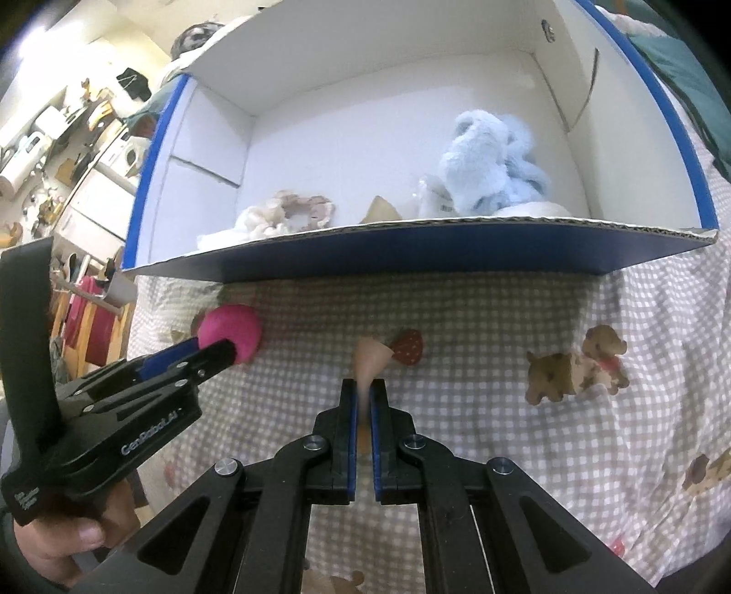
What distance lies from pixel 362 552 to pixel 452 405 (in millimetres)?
100

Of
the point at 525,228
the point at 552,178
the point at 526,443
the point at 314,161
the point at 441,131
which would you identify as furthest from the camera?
the point at 314,161

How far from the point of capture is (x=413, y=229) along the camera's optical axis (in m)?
0.075

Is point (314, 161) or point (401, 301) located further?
point (314, 161)

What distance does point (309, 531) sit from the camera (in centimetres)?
13.0

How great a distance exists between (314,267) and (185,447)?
0.178 m

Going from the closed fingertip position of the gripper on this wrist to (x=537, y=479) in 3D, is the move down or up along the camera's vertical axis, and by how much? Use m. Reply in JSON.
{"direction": "down", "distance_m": 0.040}

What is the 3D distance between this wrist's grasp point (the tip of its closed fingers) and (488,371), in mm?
72

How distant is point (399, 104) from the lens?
7.67 inches

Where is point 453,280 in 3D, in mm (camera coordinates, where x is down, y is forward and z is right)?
(-24, 175, 58)

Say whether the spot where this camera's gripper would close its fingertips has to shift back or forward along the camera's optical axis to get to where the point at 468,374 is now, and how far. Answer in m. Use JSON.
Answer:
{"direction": "forward", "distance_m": 0.021}

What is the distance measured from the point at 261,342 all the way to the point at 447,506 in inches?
7.48

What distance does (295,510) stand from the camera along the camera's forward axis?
5.2 cm

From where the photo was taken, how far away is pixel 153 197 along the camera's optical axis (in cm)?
17.7

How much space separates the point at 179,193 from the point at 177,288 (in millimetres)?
127

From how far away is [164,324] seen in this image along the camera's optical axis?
0.280m

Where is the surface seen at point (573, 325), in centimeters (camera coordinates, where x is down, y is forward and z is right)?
(0.5, 13.4, 12.6)

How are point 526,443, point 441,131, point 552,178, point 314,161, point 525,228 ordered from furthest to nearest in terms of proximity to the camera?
point 314,161 > point 441,131 > point 552,178 > point 526,443 > point 525,228

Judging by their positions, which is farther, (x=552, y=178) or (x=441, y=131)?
(x=441, y=131)

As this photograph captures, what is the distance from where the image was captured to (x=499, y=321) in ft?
0.509

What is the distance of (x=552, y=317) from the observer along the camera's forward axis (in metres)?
0.142

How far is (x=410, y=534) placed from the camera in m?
0.110

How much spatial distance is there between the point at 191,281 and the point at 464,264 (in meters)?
0.284

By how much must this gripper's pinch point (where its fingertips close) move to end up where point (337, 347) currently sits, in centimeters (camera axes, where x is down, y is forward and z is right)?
(-1.6, 5.8, -1.8)

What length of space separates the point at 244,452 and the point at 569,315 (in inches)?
9.08

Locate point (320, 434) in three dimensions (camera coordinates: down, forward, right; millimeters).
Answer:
(39, 88, -14)

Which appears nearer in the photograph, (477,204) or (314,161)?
(477,204)
